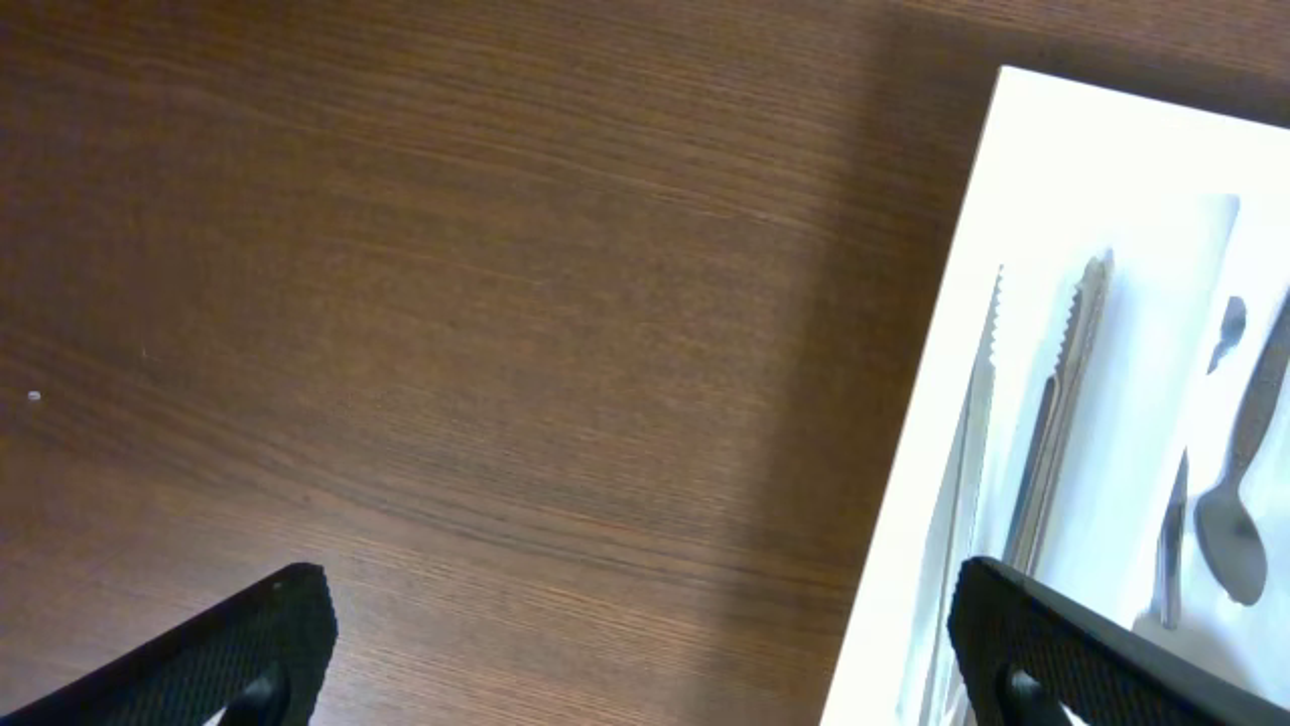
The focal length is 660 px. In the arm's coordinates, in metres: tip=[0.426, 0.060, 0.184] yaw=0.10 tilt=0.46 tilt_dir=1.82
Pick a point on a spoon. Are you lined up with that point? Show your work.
Spoon: pixel (1230, 537)
Where the gripper would land: (675, 439)
Error right in the picture ≈ 0.232 m
Error up in the picture ≈ -0.036 m
Picture right, in the arm's axes = (cos(yaw), sin(yaw)) = (cos(0.10), sin(0.10)) = (0.995, 0.100)
Picture up, in the arm's axes = (-sin(yaw), cos(yaw)) = (-0.100, 0.995)
Move = error right · picture right + error up · picture up = 0.232 · (0.995, 0.100) + (-0.036) · (-0.100, 0.995) = (0.234, -0.013) m
Target = tip + move = (0.426, 0.060) + (0.234, -0.013) = (0.660, 0.047) m
Length of the move = √(0.234² + (-0.013)²) = 0.234 m
Lined up (within 0.02 m)? 0.234 ≥ 0.02, so no
